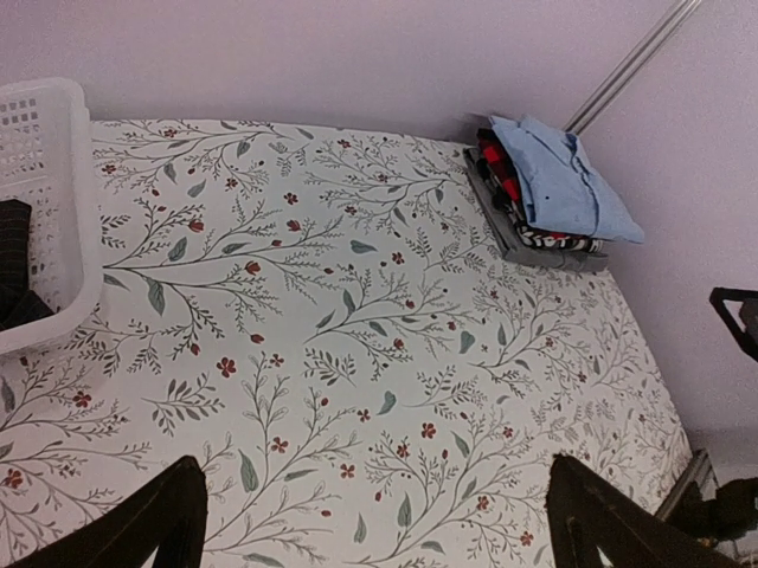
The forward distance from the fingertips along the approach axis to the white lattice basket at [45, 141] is 10.2 in.
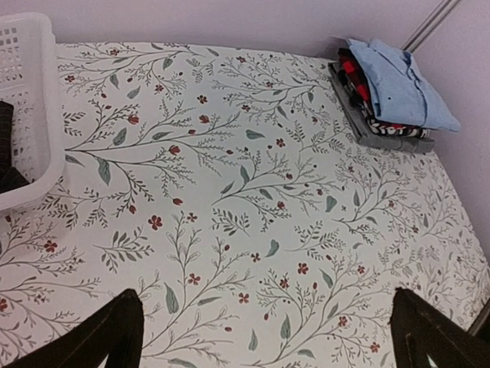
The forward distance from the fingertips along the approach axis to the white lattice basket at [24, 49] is 10.0 in.
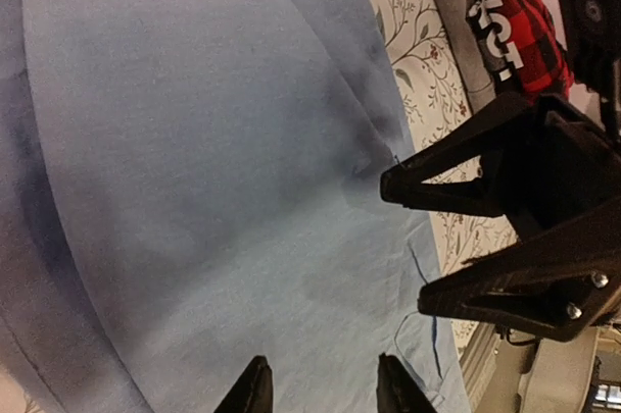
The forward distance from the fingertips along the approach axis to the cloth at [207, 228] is 1.6 in.
